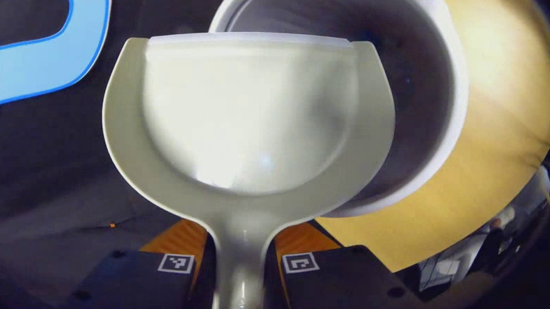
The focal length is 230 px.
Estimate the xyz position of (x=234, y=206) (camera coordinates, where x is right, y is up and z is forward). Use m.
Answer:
(-0.023, -0.036, 0.129)

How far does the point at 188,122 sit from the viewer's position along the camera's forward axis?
0.455ft

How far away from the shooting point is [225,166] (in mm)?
143

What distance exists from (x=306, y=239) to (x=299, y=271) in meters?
0.031

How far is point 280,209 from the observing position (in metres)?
0.124

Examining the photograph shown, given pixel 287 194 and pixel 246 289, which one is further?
pixel 287 194

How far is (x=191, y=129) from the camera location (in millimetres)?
139

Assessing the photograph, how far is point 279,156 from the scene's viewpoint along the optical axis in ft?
0.476

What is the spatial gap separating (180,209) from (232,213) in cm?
3.0

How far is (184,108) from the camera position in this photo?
13.7cm

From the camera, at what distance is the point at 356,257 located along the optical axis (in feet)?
0.262

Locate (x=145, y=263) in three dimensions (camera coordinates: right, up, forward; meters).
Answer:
(-0.047, -0.051, 0.067)

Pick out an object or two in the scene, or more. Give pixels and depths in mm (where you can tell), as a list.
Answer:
- dustpan (247, 115): 141 mm
- garbage bin (438, 53)

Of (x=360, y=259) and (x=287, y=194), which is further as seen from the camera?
(x=287, y=194)

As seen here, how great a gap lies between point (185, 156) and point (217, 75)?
6.7 centimetres

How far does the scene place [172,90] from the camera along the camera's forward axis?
13.5 cm

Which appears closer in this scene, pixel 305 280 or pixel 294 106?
pixel 305 280

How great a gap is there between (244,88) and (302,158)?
2.54 inches
